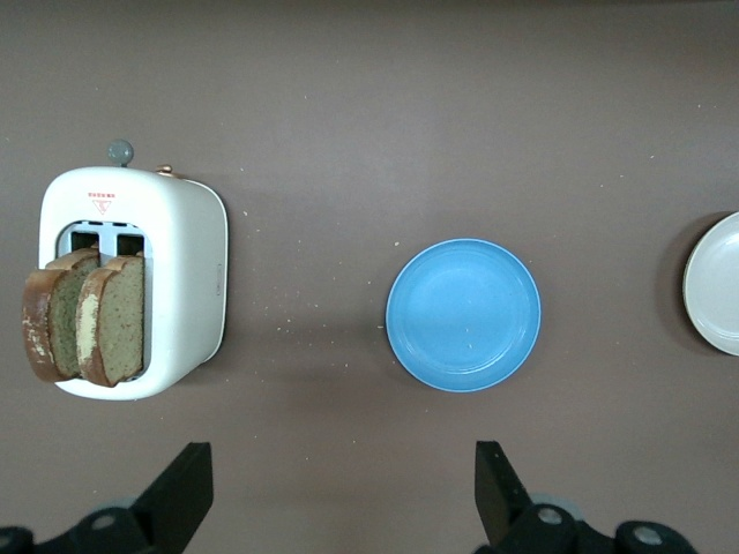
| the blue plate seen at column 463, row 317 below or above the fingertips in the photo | above |
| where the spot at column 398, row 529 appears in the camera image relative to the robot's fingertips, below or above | below |
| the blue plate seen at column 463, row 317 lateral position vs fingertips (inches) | right by 5.0 |
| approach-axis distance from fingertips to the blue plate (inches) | 16.6 |
